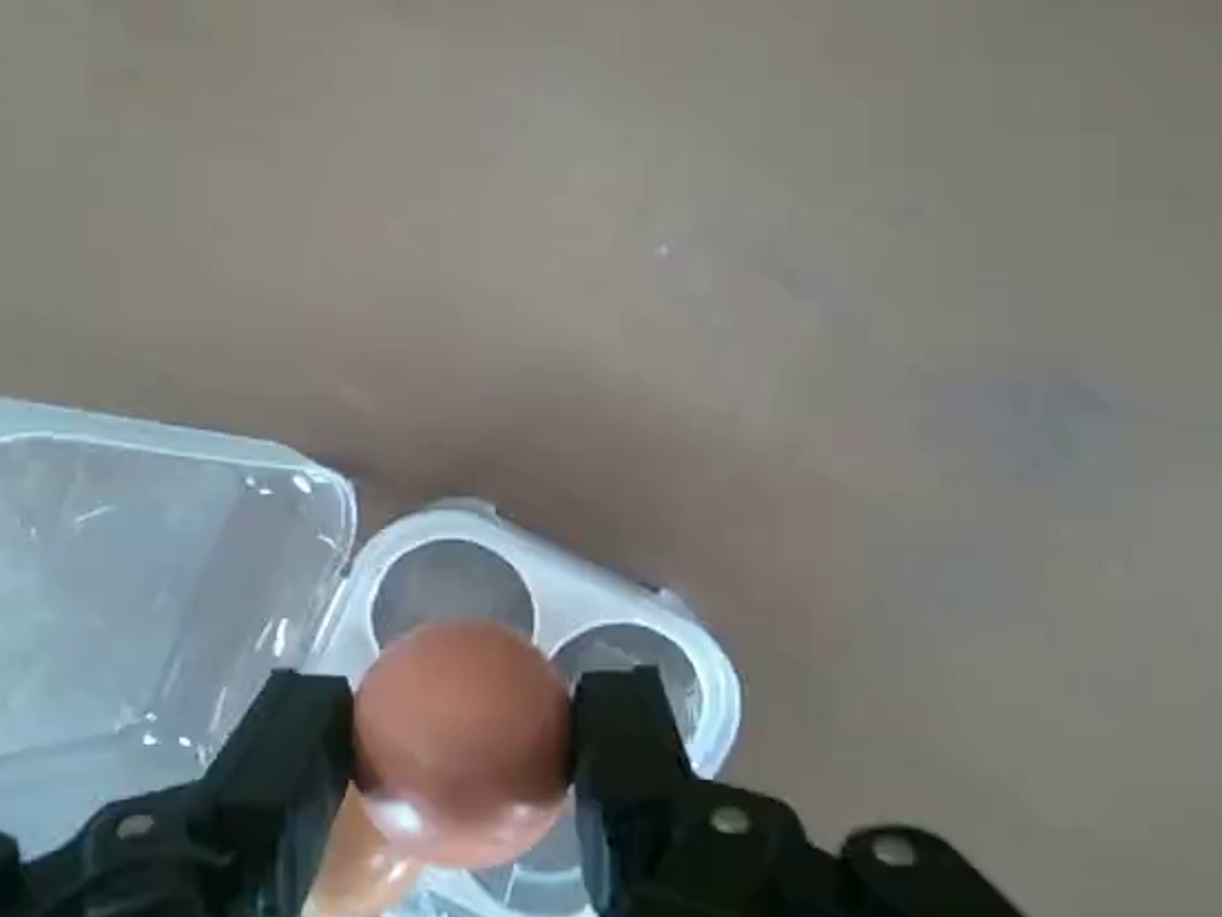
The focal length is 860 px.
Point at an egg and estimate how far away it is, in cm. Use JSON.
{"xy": [461, 703], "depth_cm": 12.7}
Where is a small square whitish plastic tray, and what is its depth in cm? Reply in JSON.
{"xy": [58, 596], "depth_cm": 18.1}
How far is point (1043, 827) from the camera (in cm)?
24.4
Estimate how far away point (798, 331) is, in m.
0.231
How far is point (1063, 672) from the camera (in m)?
0.238
